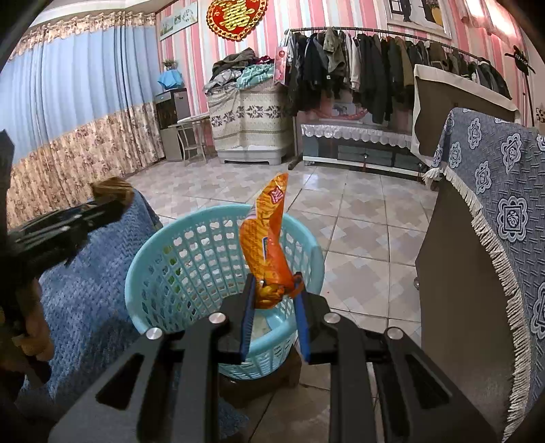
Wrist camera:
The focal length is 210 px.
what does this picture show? A black gripper with a crinkled orange item at its fingers, in front of a pale teal basket in a tiled room with a clothes rail.
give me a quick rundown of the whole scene A black gripper is in the foreground, with an orange item at its fingers and a round, pale teal slatted basket just beyond. Behind that is a tiled room with dark clothes hanging on a rail, curtains on the left and a striped wall. Patterned fabric with a fringe hangs over something on the right.
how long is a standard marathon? About 42.2 km
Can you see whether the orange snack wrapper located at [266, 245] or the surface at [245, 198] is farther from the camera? surface at [245, 198]
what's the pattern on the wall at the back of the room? It has vertical stripes in pink and white tones.
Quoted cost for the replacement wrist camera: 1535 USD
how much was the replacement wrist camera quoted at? 1535 USD
